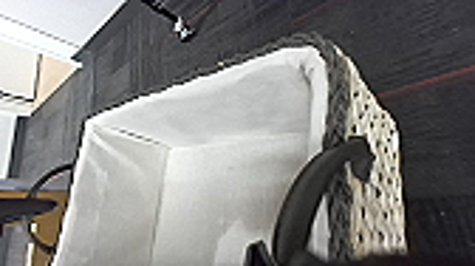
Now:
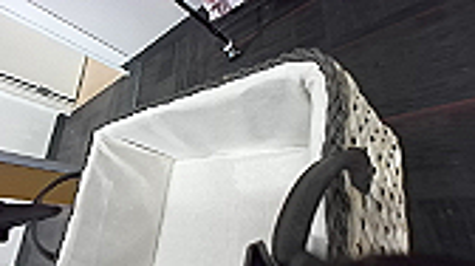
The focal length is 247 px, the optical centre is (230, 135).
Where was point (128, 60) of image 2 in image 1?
[78, 50]
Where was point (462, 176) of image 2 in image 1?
[455, 168]
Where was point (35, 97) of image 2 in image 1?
out of view
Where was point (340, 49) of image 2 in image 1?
[304, 17]
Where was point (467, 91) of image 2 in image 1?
[458, 60]
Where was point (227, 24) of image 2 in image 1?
out of view
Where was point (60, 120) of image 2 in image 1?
[21, 123]
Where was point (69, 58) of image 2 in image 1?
[18, 53]
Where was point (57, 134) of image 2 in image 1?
[19, 139]
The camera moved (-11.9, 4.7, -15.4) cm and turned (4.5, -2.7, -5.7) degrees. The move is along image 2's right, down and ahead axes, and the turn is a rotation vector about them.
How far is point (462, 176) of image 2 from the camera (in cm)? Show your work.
Same point in image 1: (455, 168)
Lens distortion: small
With the camera's turn undone = (455, 168) rotated by (-4.5, 2.7, 5.7) degrees = (476, 214)
Shift in y = 214 − 176 = 38 px
Pixels from centre = 214 − 135 = 79 px
Depth = (focal length × move down − pixels from centre × move ahead) ÷ shift = (247 × 4.7 − 79 × (-15.4)) ÷ 38 = (1160.9 − (-1216.6)) ÷ 38 = 2377.5 ÷ 38 = 62.6 cm
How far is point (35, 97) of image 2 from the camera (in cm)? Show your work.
Same point in image 1: out of view, so can't triangulate
Estimated depth ≈ 272.4 cm
